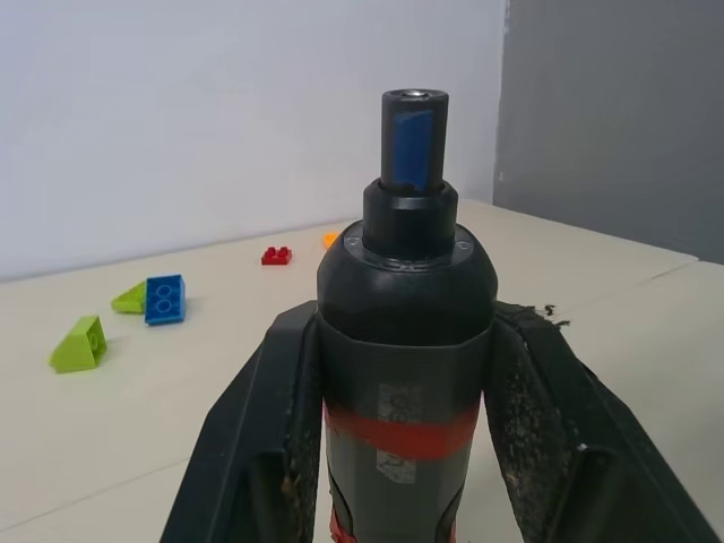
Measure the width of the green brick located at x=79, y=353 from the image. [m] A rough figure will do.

around 0.03 metres

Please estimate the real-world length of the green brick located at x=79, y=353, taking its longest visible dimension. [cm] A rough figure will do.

around 4 centimetres

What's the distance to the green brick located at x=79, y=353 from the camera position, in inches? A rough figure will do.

around 13 inches

